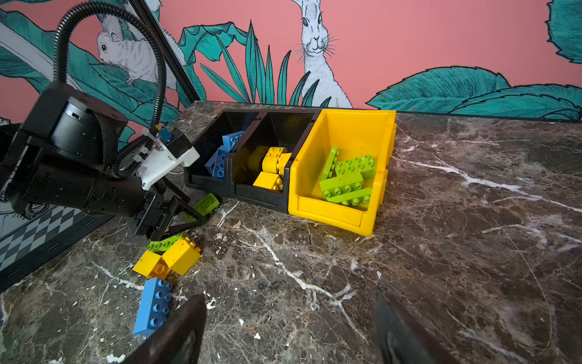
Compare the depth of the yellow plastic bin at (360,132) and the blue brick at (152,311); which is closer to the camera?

The blue brick.

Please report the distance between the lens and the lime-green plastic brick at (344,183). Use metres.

About 0.31m.

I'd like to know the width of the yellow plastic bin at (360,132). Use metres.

About 0.12m.

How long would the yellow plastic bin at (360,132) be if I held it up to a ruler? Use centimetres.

About 18cm.

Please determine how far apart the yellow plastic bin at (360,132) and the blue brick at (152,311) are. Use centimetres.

About 40cm.

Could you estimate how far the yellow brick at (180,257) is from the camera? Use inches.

About 12in.

